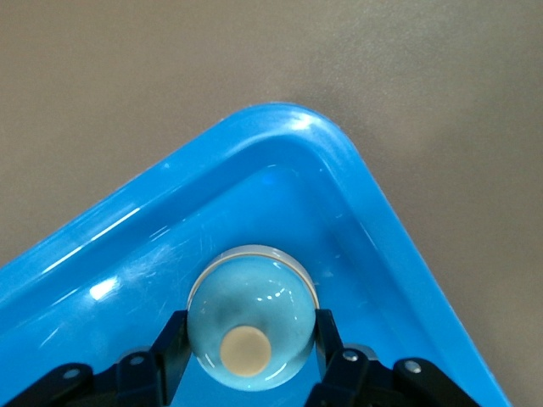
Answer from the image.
Query: Tell me the depth offset from the light blue domed bell near [249, 317] to the spot at [433, 214]. I need it in m. Reply in plain English.
Result: The spot at [433, 214] is more remote from the camera than the light blue domed bell near [249, 317] by 0.04 m.
Query: Tell me the depth offset from the spot at [28, 275] to the spot at [417, 80]. I need it in m. Reply in plain English.
Result: The spot at [417, 80] is more remote from the camera than the spot at [28, 275] by 0.02 m.
Query: Depth reading at the spot at [489, 60]? I need it in m. Reply in plain English.
Result: The distance between the camera and the spot at [489, 60] comes out to 0.16 m.
Query: Range to the spot at [64, 151]? I need it in m. Reply in plain English.
Result: The spot at [64, 151] sits 0.17 m from the camera.
Query: How much distance separates the camera from the spot at [487, 19]? I need it in m. Reply in plain English.
Result: The distance between the lens and the spot at [487, 19] is 0.16 m.
